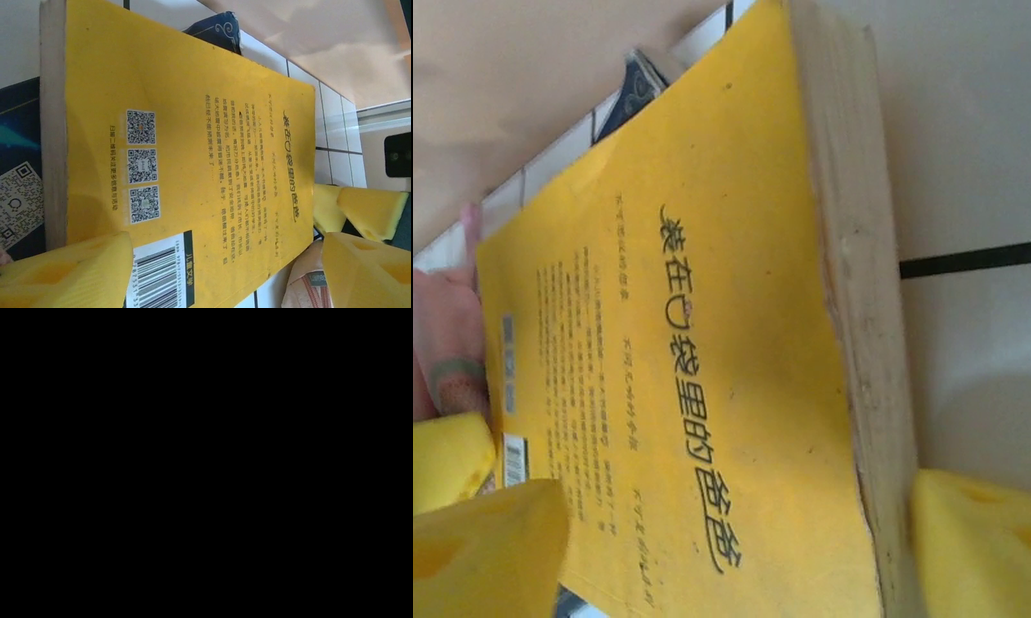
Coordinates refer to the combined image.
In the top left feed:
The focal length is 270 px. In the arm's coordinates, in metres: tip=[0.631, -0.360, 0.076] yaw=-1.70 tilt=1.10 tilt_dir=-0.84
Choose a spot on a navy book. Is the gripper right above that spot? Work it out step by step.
Navy book: pixel (17, 150)
Where the gripper would land: (165, 239)
Offset right in the picture: about -0.052 m
Offset up in the picture: about 0.030 m
Picture right, in the arm's axes = (cos(yaw), sin(yaw)) = (cos(-1.70), sin(-1.70)) = (-0.129, -0.992)
Picture up, in the arm's axes = (-sin(yaw), cos(yaw)) = (0.992, -0.129)
Move = offset right * picture right + offset up * picture up = -0.052 * (-0.129, -0.992) + 0.030 * (0.992, -0.129) = (0.036, 0.048) m
Goal = tip + move = (0.631, -0.360) + (0.036, 0.048) = (0.667, -0.312) m
Distance to move = sqrt(0.036^2 + 0.048^2) = 0.060 m
Lined up (within 0.02 m)? 0.060 >= 0.02, so no
